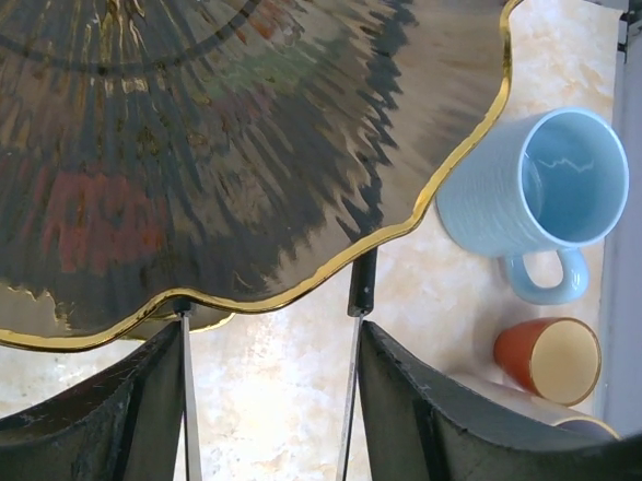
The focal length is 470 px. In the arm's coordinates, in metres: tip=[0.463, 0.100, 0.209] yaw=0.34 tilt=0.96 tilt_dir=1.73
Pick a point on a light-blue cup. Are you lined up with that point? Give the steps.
Light-blue cup: at (526, 218)
Where the gripper would land if it went straight down: (217, 313)
Error right in the image ≈ 0.188 m
Error up in the image ≈ 0.061 m
Image right, in the arm's axes = (cos(yaw), sin(yaw)) = (cos(0.34), sin(0.34)) = (0.943, 0.333)
Image up, in the arm's axes = (-sin(yaw), cos(yaw)) = (-0.333, 0.943)
Move = error right × image right + error up × image up = 0.188 × (0.943, 0.333) + 0.061 × (-0.333, 0.943) = (0.157, 0.120) m
Goal = tip + move = (0.463, 0.100) + (0.157, 0.120) = (0.620, 0.220) m
Distance to move = √(0.157² + 0.120²) = 0.198 m
Lined up (within 0.02 m)? 0.198 ≥ 0.02, so no
